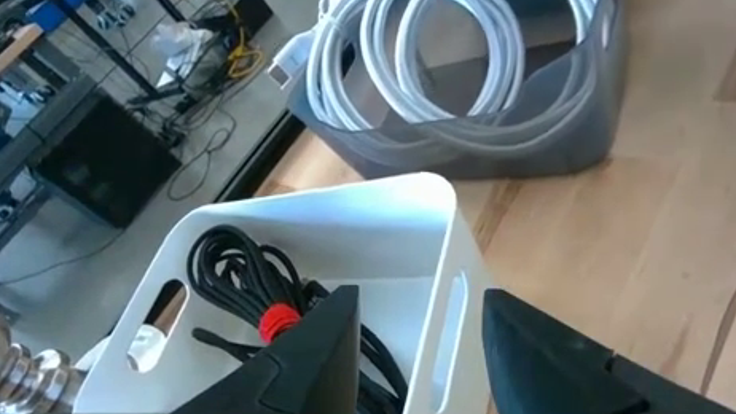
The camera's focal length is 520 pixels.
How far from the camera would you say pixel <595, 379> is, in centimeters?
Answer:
about 6.6 cm
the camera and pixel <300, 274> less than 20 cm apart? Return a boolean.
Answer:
false
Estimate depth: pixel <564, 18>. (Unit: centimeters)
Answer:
about 35.4 cm
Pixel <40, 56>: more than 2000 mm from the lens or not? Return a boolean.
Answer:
true
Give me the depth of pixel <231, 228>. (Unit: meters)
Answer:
about 0.301 m
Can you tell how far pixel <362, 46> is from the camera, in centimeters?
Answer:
about 33.7 cm
